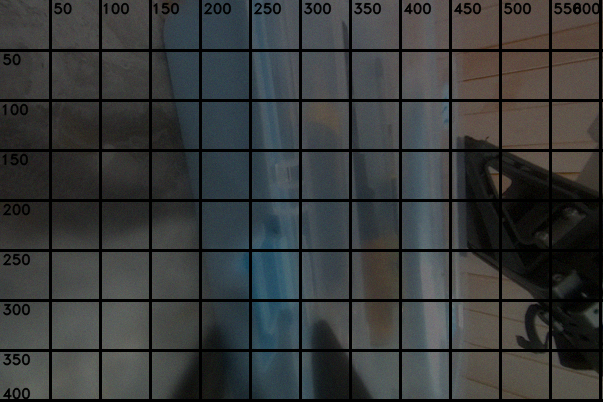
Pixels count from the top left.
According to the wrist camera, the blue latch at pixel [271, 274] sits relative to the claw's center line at 0.2cm up.
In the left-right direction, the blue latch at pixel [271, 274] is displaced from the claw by 0.2cm right.
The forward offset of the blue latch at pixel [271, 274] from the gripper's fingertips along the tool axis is 2.6cm.
